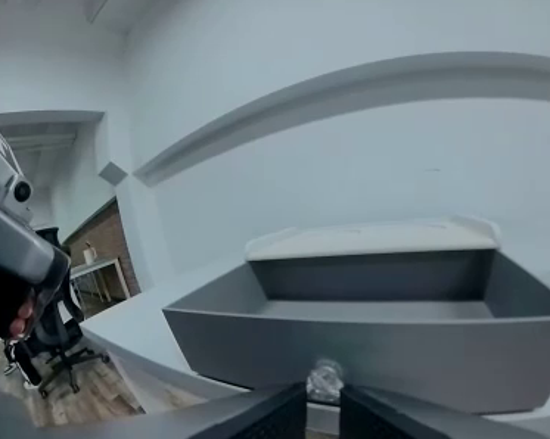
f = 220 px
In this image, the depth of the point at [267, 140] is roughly 133 cm.
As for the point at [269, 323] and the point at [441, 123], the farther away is the point at [441, 123].
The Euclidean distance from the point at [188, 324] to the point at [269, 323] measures 7 cm.
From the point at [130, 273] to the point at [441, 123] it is 340 cm.
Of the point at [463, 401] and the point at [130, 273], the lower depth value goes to the point at [463, 401].
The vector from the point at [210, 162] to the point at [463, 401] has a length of 170 cm.
